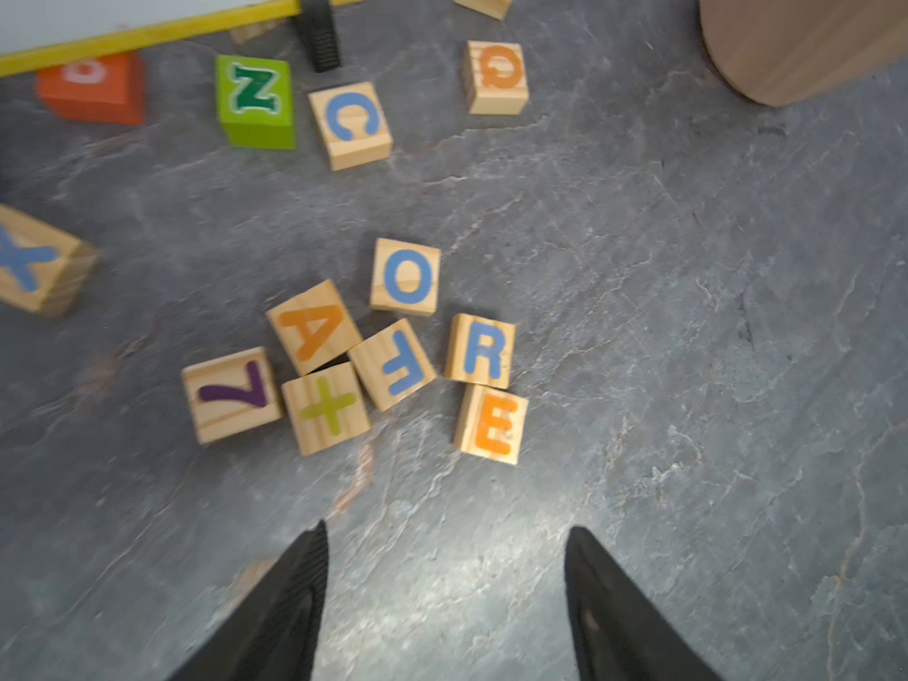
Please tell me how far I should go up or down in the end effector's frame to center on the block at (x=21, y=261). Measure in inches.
Up by 1.9 in.

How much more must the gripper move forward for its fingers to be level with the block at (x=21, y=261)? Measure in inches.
3.0 in.

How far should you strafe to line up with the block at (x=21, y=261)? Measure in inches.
Left by 6.0 in.

